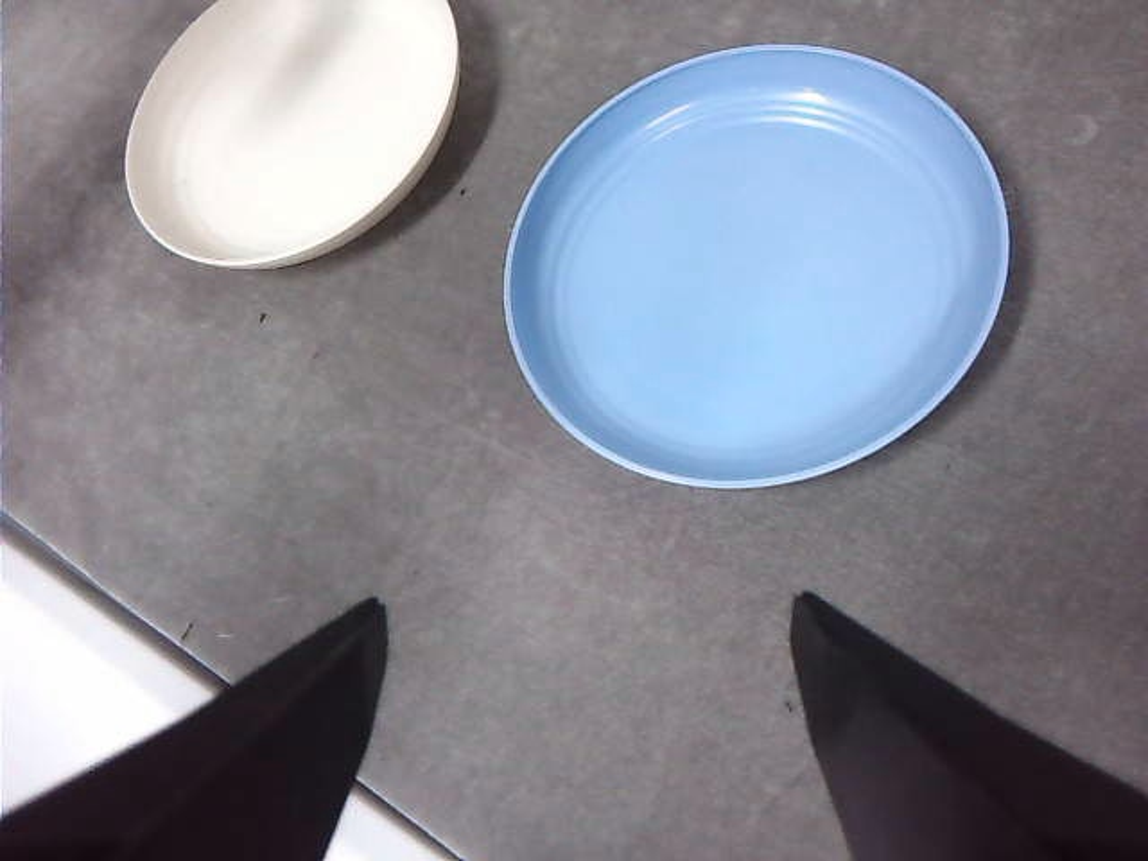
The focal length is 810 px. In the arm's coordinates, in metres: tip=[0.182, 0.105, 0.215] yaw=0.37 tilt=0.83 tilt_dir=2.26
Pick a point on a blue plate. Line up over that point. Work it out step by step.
Blue plate: pixel (757, 259)
Going straight down, the gripper lands at: (759, 714)
Error right in the picture ≈ 0.015 m
Error up in the picture ≈ 0.184 m
Picture right, in the arm's axes = (cos(yaw), sin(yaw)) = (cos(0.37), sin(0.37)) = (0.932, 0.362)
Picture up, in the arm's axes = (-sin(yaw), cos(yaw)) = (-0.362, 0.932)
Move = error right × picture right + error up × picture up = 0.015 × (0.932, 0.362) + 0.184 × (-0.362, 0.932) = (-0.053, 0.177) m
New position = tip + move = (0.182, 0.105) + (-0.053, 0.177) = (0.129, 0.282) m
Distance to move = √((-0.053)² + 0.177²) = 0.185 m
Lined up before the move (within 0.02 m)? 0.185 ≥ 0.02, so no
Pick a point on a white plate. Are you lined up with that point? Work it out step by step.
White plate: pixel (296, 121)
Going straight down, the gripper lands at: (759, 714)
Error right in the picture ≈ -0.221 m
Error up in the picture ≈ 0.306 m
Picture right, in the arm's axes = (cos(yaw), sin(yaw)) = (cos(0.37), sin(0.37)) = (0.932, 0.362)
Picture up, in the arm's axes = (-sin(yaw), cos(yaw)) = (-0.362, 0.932)
Move = error right × picture right + error up × picture up = -0.221 × (0.932, 0.362) + 0.306 × (-0.362, 0.932) = (-0.317, 0.205) m
New position = tip + move = (0.182, 0.105) + (-0.317, 0.205) = (-0.135, 0.310) m
Distance to move = √((-0.317)² + 0.205²) = 0.378 m
Lined up (within 0.02 m)? 0.378 ≥ 0.02, so no
